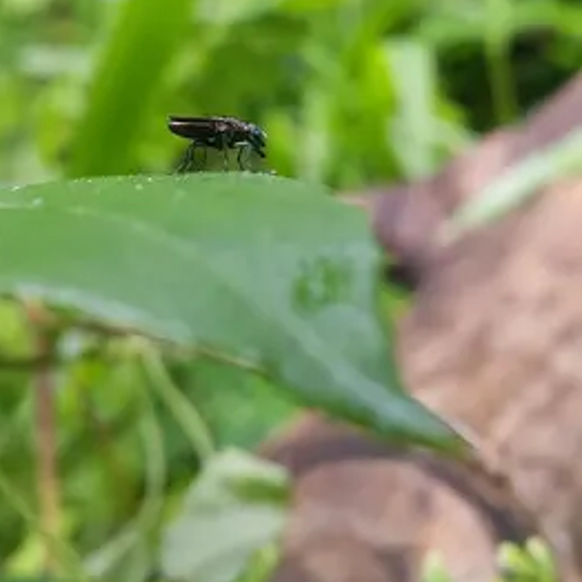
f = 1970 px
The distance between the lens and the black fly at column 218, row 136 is 0.171 meters.
